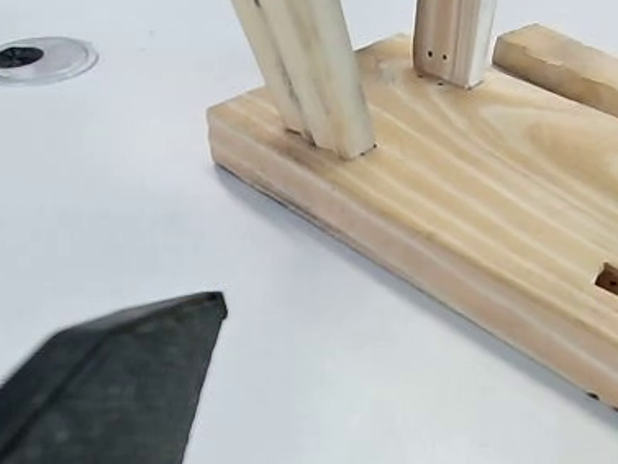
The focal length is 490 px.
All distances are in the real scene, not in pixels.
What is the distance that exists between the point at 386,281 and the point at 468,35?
129 mm

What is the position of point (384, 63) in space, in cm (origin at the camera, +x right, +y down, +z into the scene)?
(4.1, -9.0, 27.4)

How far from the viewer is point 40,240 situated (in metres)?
0.221

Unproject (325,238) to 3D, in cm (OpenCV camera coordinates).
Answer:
(0.7, 0.3, 21.8)

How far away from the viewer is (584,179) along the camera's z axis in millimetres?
198

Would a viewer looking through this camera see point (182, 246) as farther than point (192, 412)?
Yes

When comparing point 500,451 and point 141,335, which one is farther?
point 500,451

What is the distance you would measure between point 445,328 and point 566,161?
0.096m

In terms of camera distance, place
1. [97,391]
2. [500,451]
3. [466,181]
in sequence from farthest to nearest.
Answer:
[466,181] → [500,451] → [97,391]

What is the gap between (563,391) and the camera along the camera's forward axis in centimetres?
15.9

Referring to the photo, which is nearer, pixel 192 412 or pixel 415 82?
pixel 192 412

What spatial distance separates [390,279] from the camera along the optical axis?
199 millimetres

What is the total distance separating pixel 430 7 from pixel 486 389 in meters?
0.181

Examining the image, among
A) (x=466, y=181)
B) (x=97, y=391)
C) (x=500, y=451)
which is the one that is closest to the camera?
(x=97, y=391)

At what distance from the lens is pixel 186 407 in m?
0.084

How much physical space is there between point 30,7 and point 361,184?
295mm

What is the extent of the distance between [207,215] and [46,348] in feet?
0.540

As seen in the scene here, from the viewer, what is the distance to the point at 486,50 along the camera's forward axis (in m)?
0.248

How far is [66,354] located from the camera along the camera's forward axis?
6.5 centimetres

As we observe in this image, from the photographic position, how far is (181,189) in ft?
0.798

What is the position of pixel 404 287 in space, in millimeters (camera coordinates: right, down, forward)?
(38, 22, 196)

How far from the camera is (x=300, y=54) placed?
18.5 centimetres

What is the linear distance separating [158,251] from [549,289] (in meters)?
0.153
